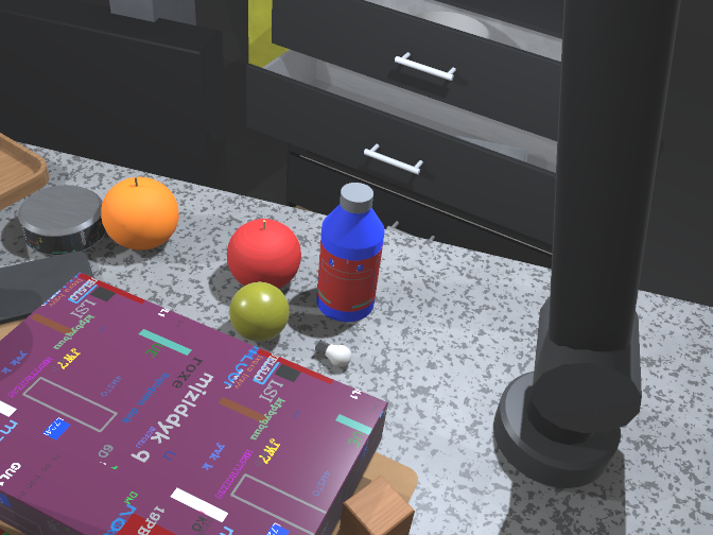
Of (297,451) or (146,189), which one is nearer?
(297,451)

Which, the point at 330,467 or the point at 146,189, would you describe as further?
the point at 146,189

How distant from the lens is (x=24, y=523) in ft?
1.791

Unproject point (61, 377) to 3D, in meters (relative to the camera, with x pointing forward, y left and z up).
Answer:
(0.602, 0.238, -0.088)

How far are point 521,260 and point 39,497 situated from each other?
1233mm

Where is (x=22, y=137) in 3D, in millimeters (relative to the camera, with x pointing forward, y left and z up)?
(1987, 884, 345)

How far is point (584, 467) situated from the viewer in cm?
60.8

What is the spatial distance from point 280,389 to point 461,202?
83.3 centimetres

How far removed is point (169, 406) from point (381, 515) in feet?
0.612

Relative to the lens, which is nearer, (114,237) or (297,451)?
(297,451)

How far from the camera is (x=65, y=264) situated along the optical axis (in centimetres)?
76.3

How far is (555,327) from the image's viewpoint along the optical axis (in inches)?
21.96

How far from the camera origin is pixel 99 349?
2.056ft

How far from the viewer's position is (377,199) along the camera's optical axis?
1699mm

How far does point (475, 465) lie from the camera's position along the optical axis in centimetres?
63.9

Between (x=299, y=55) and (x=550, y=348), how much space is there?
117.7 centimetres

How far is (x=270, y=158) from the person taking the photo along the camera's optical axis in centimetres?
225.2
